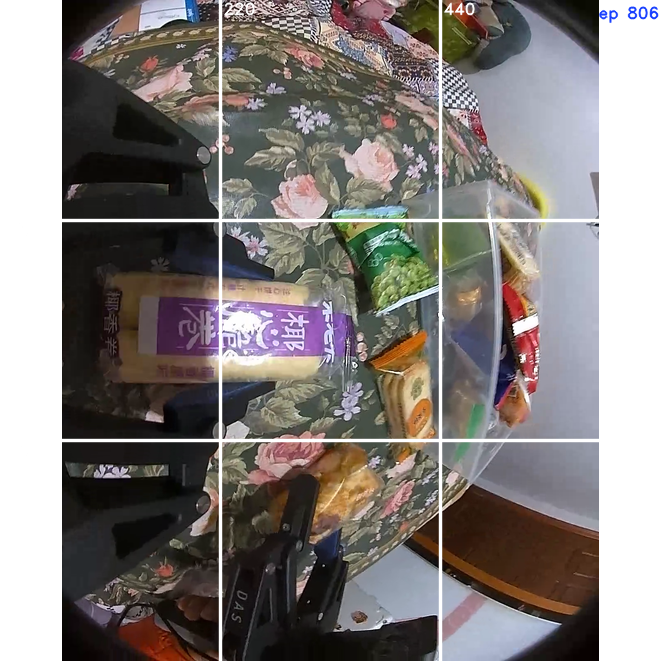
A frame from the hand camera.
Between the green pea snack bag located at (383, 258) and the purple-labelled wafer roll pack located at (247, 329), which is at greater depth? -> the green pea snack bag
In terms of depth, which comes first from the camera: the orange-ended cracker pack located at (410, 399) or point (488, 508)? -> the orange-ended cracker pack located at (410, 399)
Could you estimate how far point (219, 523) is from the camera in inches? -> 4.7in
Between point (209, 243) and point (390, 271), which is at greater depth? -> point (390, 271)
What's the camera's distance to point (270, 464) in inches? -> 5.6in
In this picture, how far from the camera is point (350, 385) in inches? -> 6.4in
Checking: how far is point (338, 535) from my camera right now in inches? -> 5.6in
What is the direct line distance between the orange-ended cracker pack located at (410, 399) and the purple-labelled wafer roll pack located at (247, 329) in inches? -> 4.9in
